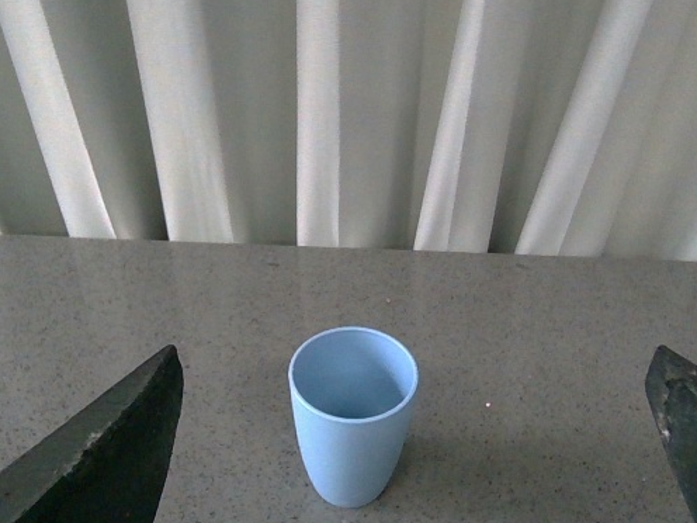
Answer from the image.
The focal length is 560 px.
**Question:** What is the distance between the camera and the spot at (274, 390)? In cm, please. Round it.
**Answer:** 47

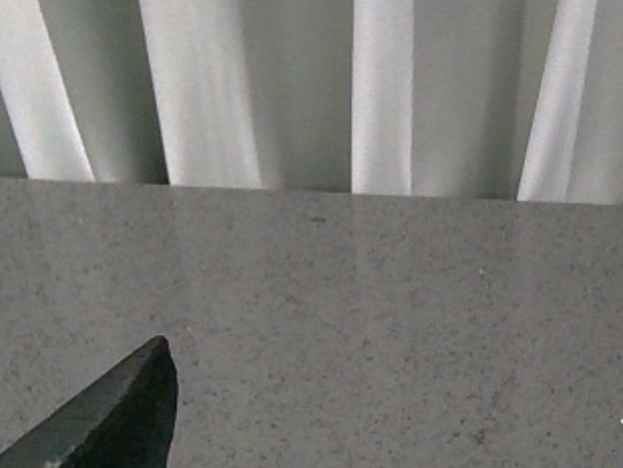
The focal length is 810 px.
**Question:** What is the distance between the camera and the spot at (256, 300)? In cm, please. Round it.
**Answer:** 56

